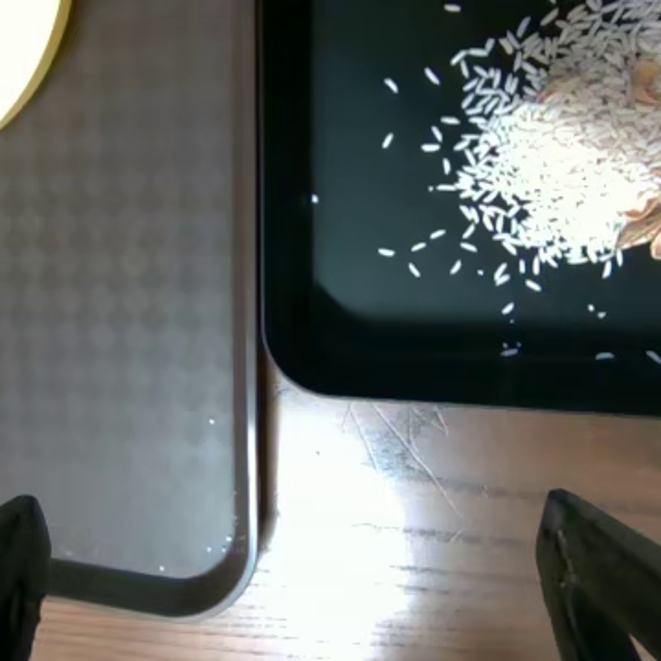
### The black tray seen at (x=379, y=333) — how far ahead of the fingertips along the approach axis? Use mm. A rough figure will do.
152

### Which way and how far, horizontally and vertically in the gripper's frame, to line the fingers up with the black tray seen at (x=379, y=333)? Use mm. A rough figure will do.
right 40; down 33

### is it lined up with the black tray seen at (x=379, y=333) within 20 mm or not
no

